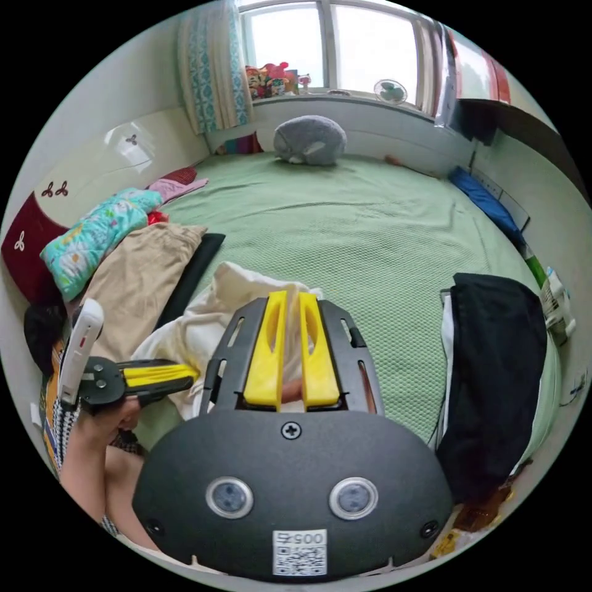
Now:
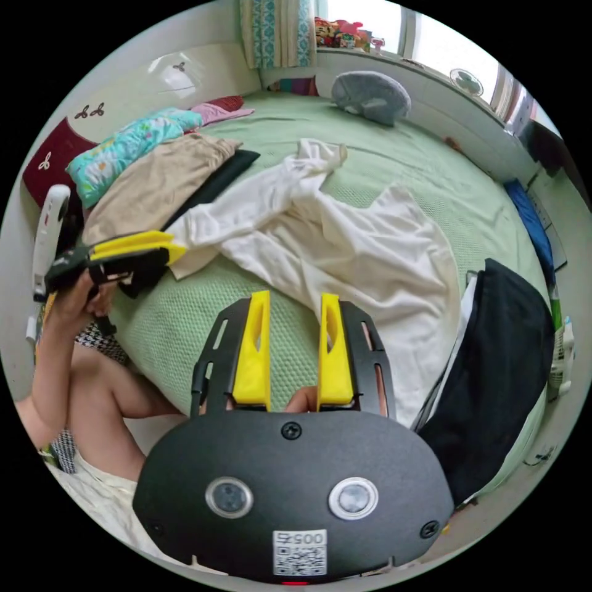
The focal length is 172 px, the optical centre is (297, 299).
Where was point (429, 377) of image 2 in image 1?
[433, 400]
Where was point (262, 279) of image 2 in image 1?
hidden
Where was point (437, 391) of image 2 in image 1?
[444, 409]
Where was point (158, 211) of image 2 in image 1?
[144, 315]
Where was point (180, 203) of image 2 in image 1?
[163, 304]
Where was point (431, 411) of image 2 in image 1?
[444, 427]
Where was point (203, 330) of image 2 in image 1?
hidden
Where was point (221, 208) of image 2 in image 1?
[205, 305]
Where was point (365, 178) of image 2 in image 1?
[326, 235]
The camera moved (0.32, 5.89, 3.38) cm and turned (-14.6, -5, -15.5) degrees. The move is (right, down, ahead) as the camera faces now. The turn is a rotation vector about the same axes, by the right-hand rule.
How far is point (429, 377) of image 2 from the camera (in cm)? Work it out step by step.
Match in image 1: (433, 400)
Lens distortion: too large to triangulate
Depth by eye ≈ 21.5 cm
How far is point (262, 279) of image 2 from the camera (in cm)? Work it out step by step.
Match in image 1: hidden, so can't triangulate
Depth by eye ≈ 27.7 cm
